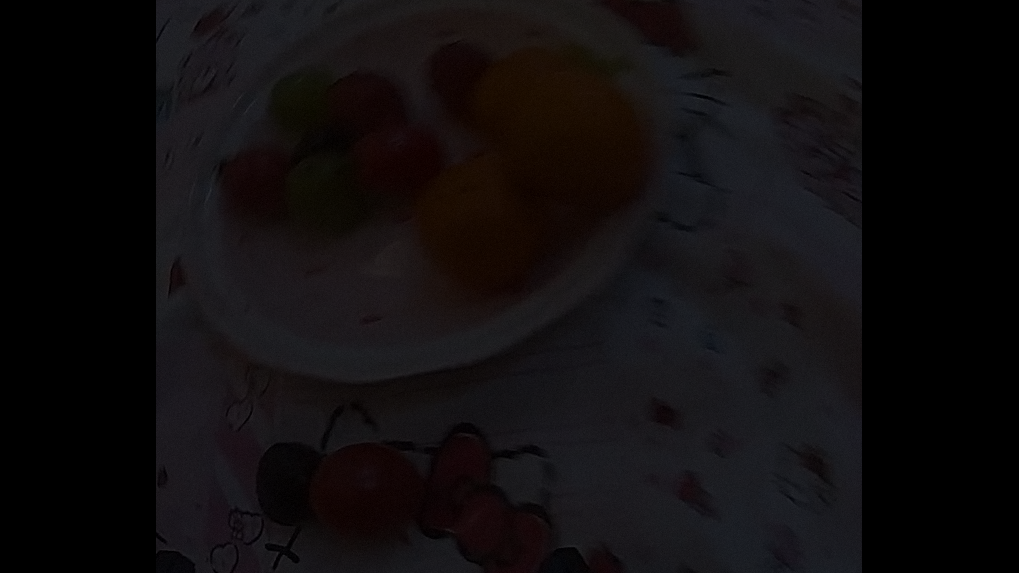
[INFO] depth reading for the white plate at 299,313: 199 mm
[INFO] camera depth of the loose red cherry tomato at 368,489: 149 mm
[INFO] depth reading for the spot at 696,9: 209 mm
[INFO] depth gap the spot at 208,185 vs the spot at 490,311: 44 mm
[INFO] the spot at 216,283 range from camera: 199 mm
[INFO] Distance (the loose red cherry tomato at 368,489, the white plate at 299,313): 79 mm
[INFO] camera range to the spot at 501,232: 172 mm
